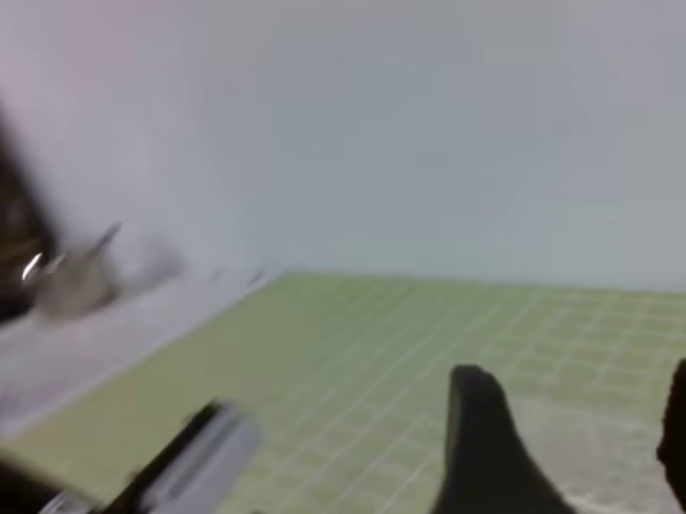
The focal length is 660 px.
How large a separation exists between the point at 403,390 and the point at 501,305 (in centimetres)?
22.9

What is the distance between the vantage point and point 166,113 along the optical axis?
4.272 feet

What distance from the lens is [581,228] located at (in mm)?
851

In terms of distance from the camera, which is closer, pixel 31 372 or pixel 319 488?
pixel 319 488

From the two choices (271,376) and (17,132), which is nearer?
(271,376)

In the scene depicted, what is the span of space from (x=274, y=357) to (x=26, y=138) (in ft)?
3.868

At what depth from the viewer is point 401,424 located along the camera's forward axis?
0.684 meters

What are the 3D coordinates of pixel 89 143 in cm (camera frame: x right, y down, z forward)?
(-59.1, -26.4, 154.5)

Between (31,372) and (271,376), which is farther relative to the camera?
(31,372)

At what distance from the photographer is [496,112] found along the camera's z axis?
0.853 metres

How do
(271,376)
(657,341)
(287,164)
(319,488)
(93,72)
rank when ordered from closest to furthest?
(319,488) < (657,341) < (271,376) < (287,164) < (93,72)

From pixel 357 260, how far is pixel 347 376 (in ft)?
1.182

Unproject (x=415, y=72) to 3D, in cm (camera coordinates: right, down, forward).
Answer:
(9.7, -24.7, 89.6)

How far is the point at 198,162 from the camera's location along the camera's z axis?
1.304 metres

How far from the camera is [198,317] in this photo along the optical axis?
1203mm

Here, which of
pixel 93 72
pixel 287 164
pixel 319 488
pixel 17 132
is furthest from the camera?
pixel 17 132

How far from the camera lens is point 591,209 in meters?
0.831

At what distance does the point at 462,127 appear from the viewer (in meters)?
0.894

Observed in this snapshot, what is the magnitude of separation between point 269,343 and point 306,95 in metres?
0.391

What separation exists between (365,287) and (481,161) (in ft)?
1.018

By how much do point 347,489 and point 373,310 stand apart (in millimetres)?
416

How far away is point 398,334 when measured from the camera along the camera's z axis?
89.5 cm

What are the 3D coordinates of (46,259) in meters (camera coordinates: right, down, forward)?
(-0.662, 0.006, 1.470)
